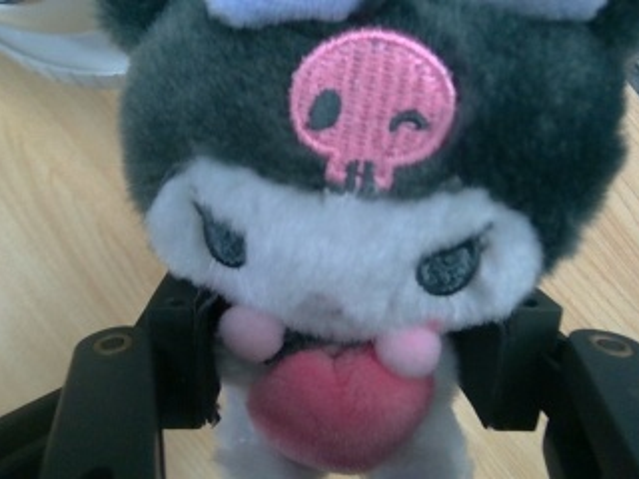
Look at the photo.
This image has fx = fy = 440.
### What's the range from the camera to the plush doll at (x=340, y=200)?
~2.6 inches.

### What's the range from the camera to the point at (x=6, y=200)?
~7.7 inches.

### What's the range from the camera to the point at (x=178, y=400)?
~2.9 inches.

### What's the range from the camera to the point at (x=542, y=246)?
~2.6 inches.

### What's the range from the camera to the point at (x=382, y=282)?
~2.7 inches.

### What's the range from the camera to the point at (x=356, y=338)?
~2.9 inches.

